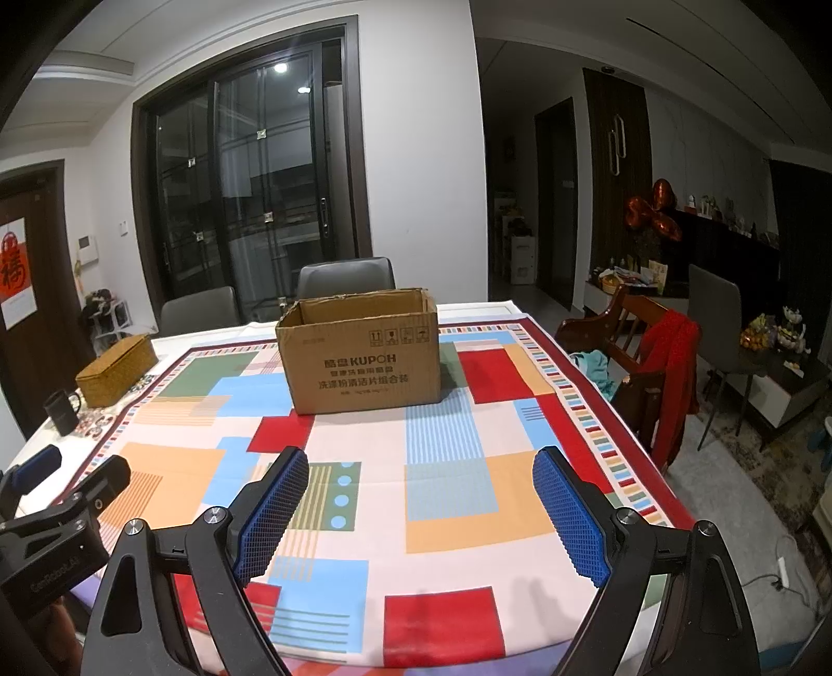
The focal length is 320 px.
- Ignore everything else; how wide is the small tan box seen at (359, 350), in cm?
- 22.9 cm
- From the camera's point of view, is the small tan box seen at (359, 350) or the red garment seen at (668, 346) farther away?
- The red garment
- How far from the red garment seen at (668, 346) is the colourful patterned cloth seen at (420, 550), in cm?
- 71.3 cm
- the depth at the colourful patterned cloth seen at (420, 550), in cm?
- 28.0 cm
